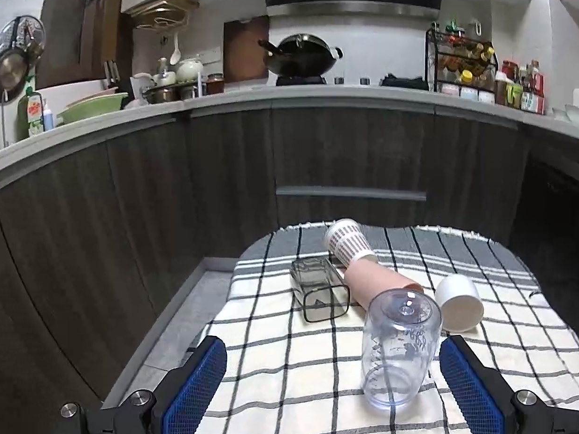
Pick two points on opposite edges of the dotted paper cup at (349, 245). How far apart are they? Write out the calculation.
Real size ~ 6.3 cm
Edges: (333, 254), (365, 237)
Apparent size = sqrt((365 - 333)**2 + (254 - 237)**2) = 36 px
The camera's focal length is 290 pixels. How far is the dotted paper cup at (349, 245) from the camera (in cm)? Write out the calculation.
Distance = focal length * real size / apparent size = 290 * 6.3 / 36 = 50.8 cm
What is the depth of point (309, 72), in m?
1.08
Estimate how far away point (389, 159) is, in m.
1.02
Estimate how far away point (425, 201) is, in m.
1.09
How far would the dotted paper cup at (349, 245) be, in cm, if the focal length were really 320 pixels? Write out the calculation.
Distance = focal length * real size / apparent size = 320 * 6.3 / 36 = 56.0 cm
